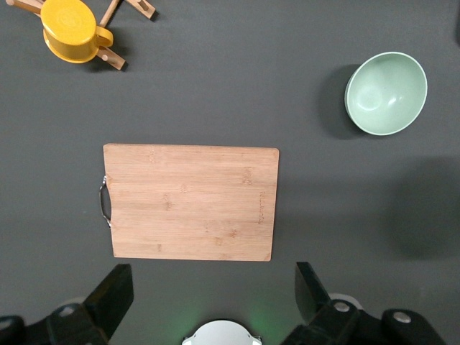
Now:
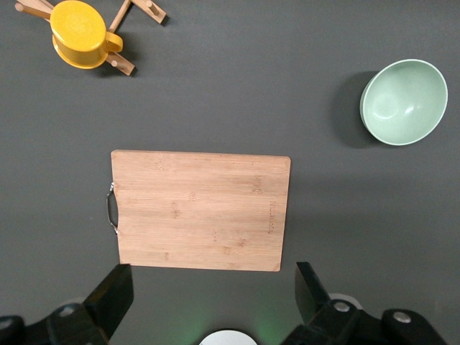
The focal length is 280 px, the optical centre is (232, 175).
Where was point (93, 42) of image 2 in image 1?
[84, 36]
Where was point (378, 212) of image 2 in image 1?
[364, 201]
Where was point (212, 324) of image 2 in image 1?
[205, 314]
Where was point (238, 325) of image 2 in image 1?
[232, 315]
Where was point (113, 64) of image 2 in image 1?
[104, 58]
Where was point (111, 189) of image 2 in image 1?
[104, 182]
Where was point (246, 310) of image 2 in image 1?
[238, 300]
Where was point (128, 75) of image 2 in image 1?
[119, 70]
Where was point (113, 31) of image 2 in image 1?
[103, 26]
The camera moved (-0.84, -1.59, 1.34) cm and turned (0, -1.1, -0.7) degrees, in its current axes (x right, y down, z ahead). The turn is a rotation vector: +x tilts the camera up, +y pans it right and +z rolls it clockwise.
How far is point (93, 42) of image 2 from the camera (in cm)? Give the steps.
In image 1: (84, 36)
Lens distortion: small
With the camera's turn undone = (84, 36) rotated by (0, 1.1, 0.7) degrees = (92, 36)
Disparity in y = 36 - 42 = -6 px, too small to triangulate
Depth ≈ 38.2 cm
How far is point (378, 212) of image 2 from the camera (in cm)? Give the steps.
In image 1: (364, 201)
Lens distortion: small
With the camera's turn undone = (364, 201) rotated by (0, 1.1, 0.7) degrees = (370, 203)
Disparity in y = 203 - 212 = -9 px, too small to triangulate
Depth ≈ 55.0 cm
